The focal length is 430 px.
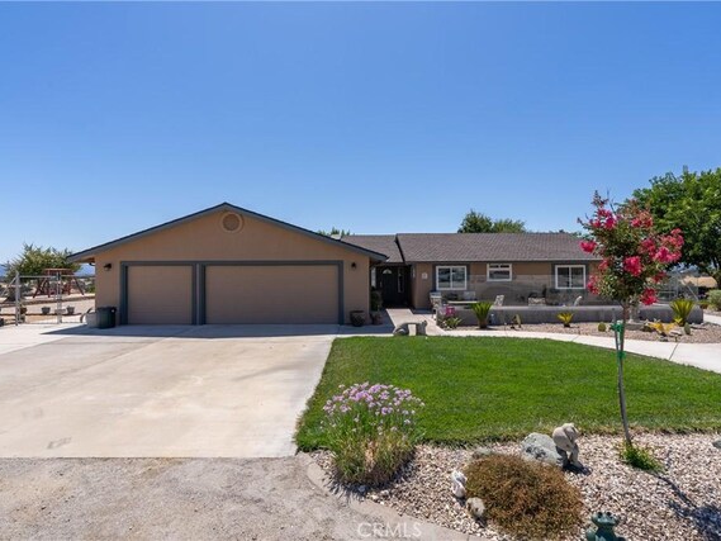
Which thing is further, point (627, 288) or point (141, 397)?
point (141, 397)

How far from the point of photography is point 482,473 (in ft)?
12.5

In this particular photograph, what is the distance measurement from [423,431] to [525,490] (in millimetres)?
1437

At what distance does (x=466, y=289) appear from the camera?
66.1ft

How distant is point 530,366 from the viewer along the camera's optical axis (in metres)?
8.14

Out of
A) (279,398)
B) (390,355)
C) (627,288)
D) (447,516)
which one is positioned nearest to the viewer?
(447,516)

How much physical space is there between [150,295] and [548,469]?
1558 cm

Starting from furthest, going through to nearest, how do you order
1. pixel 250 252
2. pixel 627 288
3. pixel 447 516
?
pixel 250 252 → pixel 627 288 → pixel 447 516

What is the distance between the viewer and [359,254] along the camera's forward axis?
15869mm

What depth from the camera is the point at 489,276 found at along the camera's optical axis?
67.7ft

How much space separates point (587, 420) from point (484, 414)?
121 centimetres

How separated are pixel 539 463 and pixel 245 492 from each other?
2703mm

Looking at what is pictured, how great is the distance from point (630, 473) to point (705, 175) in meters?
29.0

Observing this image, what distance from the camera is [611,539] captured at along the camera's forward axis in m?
2.98

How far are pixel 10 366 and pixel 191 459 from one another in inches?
289

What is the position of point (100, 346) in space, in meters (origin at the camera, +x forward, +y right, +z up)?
(11.74, -7.01, -2.06)

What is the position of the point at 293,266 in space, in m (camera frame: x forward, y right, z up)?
(16.04, -2.49, 0.13)

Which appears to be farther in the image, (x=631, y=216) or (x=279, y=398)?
(x=279, y=398)

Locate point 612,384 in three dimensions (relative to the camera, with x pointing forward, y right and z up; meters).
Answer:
(6.83, 4.00, -1.81)

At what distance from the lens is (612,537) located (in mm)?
2987

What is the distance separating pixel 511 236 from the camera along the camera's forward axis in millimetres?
24495

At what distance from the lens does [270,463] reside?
4481 millimetres

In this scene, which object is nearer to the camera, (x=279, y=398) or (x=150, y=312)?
(x=279, y=398)
